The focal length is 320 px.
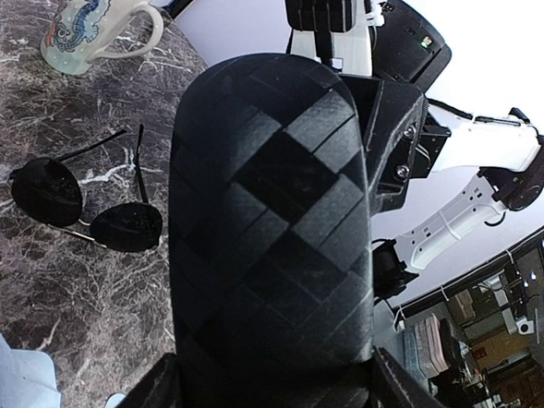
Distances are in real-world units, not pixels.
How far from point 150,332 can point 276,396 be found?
0.200 m

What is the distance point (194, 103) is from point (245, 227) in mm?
42

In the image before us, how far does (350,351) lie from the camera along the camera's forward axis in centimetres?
8.2

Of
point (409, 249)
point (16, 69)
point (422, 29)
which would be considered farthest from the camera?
point (409, 249)

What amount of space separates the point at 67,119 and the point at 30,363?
237 mm

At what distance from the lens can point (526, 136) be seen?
299mm

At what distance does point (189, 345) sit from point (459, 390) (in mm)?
3635

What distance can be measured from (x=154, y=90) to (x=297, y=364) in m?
0.454

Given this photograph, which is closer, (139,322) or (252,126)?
(252,126)

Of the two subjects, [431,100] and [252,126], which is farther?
[431,100]

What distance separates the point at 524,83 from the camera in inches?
20.68

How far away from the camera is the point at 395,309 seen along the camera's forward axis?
31.48 inches

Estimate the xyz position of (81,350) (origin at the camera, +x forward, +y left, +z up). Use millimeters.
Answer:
(184, 137, -106)

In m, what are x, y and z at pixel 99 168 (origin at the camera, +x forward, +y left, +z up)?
(0.284, 0.173, 0.035)

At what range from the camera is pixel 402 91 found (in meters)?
0.136

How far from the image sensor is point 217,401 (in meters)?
0.080

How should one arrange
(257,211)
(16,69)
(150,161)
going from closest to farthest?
(257,211) < (16,69) < (150,161)

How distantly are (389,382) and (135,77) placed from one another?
47.4cm

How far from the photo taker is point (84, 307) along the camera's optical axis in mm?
204

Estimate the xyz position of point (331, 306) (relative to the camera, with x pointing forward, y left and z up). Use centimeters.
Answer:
(8.3, -1.6, -2.8)

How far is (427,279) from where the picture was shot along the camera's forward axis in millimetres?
748

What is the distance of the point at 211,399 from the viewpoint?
80 mm

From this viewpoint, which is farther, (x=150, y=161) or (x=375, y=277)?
(x=375, y=277)
